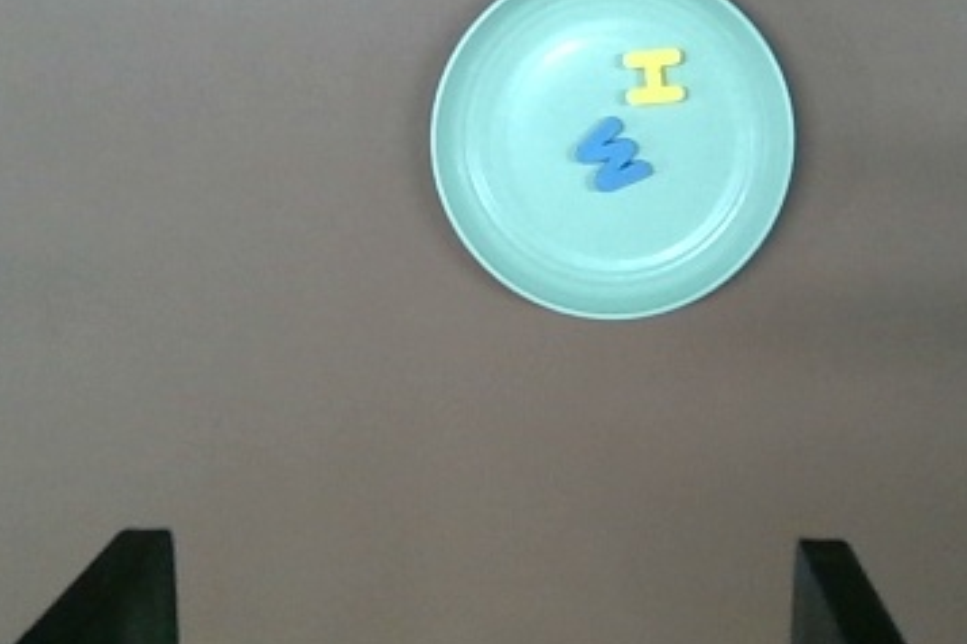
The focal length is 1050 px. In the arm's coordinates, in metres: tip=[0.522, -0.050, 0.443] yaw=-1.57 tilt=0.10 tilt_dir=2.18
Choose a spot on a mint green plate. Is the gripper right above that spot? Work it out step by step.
Mint green plate: at (594, 239)
Spot straight below the gripper: (599, 191)
Offset right in the image: about -0.003 m
Offset up in the image: about -0.028 m
Image right, in the arm's axes = (cos(yaw), sin(yaw)) = (cos(-1.57), sin(-1.57)) = (0.001, -1.000)
Image up, in the arm's axes = (-sin(yaw), cos(yaw)) = (1.000, 0.001)
Move = offset right * image right + offset up * image up = -0.003 * (0.001, -1.000) + (-0.028) * (1.000, 0.001) = (-0.028, 0.003) m
New position = tip + move = (0.522, -0.050) + (-0.028, 0.003) = (0.494, -0.047) m
Distance to move = sqrt((-0.028)^2 + 0.003^2) = 0.028 m
Lined up (within 0.02 m)? 0.028 >= 0.02, so no
